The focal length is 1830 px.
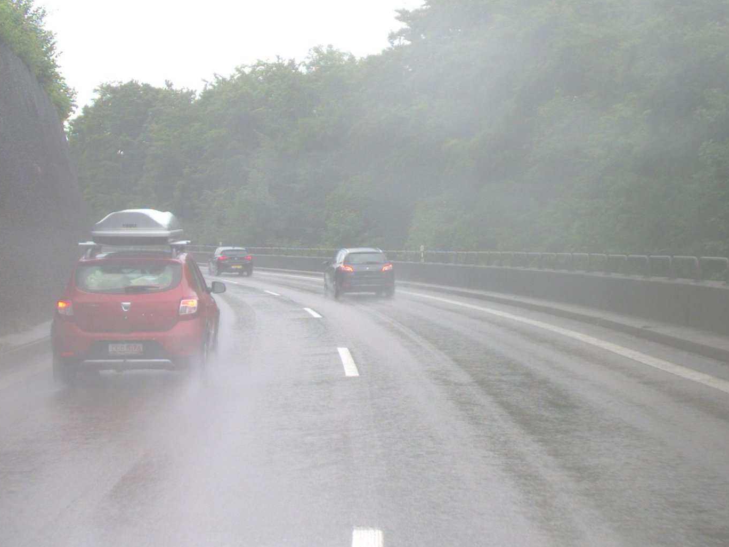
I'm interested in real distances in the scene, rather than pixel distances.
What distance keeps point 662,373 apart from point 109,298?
23.1 feet

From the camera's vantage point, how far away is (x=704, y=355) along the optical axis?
24.9 m

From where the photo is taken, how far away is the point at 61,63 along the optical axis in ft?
171

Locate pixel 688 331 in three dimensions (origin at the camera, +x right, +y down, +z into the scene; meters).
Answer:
(4.90, 0.87, 27.64)

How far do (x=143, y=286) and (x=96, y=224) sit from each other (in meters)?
0.82

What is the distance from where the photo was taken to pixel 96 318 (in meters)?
18.7

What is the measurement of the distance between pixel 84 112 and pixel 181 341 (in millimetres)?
51461

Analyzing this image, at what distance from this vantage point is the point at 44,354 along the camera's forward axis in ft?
61.2

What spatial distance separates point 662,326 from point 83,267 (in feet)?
42.5

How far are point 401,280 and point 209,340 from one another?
33633 mm

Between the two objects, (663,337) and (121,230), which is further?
(663,337)

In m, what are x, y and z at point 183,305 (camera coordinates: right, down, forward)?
(-1.88, 0.33, 18.87)

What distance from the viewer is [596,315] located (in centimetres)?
3546

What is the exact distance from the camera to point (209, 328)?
742 inches

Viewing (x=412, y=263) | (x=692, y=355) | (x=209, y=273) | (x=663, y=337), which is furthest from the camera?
(x=412, y=263)

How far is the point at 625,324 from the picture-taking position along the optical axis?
31.8 metres

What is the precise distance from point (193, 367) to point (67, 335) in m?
1.33

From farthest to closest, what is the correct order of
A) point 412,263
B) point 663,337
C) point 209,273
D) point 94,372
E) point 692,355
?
point 412,263, point 663,337, point 692,355, point 209,273, point 94,372

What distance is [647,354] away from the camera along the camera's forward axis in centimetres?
2520

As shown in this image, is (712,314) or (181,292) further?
(712,314)

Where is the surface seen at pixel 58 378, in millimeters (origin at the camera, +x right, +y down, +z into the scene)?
(-3137, 1073, 18667)

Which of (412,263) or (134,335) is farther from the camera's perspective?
(412,263)

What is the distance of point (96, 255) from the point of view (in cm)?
1885
